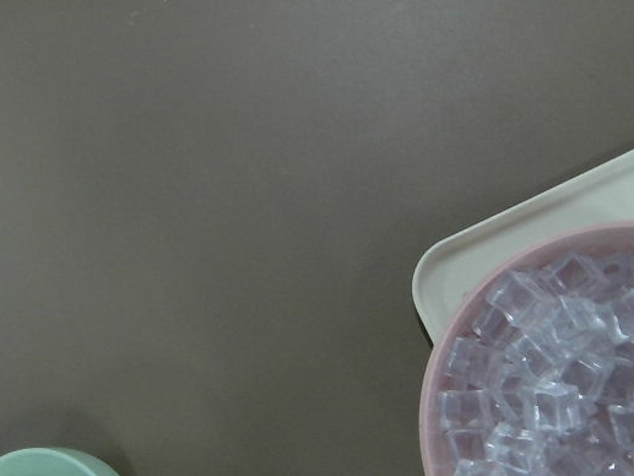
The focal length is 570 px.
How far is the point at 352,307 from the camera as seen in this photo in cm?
39.1

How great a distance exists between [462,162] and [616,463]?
0.198 metres

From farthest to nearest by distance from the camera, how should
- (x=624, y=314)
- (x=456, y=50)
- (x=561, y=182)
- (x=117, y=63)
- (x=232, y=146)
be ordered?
(x=117, y=63), (x=232, y=146), (x=456, y=50), (x=561, y=182), (x=624, y=314)

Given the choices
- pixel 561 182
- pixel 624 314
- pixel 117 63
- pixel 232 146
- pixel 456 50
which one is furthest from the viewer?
pixel 117 63

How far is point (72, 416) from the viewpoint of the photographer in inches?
16.82

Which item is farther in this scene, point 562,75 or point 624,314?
point 562,75

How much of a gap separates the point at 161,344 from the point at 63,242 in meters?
0.117

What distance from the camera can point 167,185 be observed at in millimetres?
431

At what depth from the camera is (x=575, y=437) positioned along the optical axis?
30.7 centimetres

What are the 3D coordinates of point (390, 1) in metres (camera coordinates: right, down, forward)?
(0.053, -0.171, 0.408)

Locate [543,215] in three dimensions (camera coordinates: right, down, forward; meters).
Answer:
(0.146, -0.015, 0.367)

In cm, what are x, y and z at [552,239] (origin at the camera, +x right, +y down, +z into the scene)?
(11.2, 0.1, 27.1)

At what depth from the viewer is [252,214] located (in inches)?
16.31

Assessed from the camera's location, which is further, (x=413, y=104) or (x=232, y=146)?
(x=232, y=146)

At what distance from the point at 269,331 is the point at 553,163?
22.3 centimetres

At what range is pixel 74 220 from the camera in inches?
17.51

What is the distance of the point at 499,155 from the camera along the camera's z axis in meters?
0.380

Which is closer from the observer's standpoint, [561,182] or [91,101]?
[561,182]

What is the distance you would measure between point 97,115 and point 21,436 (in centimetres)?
25.6

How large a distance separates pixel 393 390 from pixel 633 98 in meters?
0.246

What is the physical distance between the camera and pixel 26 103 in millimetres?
465

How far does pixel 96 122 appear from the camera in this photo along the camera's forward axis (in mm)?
449

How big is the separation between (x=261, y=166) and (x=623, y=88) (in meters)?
0.248
